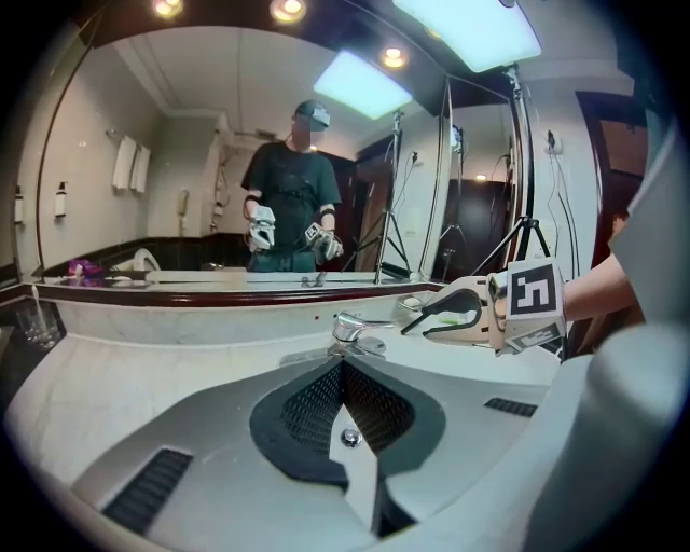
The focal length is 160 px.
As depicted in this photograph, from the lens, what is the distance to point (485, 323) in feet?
0.532

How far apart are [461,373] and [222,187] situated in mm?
2481

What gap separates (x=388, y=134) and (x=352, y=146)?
495mm

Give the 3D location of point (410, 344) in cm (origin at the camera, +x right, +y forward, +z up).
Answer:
(19.7, 42.9, -20.6)

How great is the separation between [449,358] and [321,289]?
39.6cm

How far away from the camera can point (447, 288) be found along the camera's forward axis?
0.242 metres

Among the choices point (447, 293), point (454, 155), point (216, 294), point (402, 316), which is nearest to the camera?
point (447, 293)

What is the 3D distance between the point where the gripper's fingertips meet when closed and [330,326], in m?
0.338

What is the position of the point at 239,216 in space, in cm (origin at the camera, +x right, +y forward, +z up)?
(-128.4, 177.9, 72.4)

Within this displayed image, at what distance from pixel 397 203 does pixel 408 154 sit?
0.411 m

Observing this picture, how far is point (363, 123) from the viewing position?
4.585 feet

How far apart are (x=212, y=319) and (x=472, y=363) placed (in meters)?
0.654

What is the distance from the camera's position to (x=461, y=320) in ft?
1.880

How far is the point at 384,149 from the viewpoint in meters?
1.464

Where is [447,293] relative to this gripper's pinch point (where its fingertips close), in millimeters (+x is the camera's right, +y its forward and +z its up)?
(164, 126, 21)

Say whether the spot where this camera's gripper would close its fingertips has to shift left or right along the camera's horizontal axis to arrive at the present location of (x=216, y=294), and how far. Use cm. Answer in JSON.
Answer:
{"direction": "left", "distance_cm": 26.0}

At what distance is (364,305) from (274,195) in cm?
73.3

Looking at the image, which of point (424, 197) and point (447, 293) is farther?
point (424, 197)

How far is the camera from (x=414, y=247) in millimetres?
1005

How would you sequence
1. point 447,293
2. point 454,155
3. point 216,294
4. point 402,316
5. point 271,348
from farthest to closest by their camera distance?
point 454,155, point 402,316, point 271,348, point 216,294, point 447,293

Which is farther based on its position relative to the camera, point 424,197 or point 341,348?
point 424,197

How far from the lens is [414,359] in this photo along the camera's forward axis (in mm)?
365

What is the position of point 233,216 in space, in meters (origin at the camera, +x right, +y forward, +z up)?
(-1.346, 1.728, 0.713)

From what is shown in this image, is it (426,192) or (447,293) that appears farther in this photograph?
(426,192)

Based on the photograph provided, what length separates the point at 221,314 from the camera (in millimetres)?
288

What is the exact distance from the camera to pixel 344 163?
1.781 m

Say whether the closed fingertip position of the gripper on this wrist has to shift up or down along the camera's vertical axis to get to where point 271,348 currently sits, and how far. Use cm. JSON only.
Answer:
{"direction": "down", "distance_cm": 12.0}
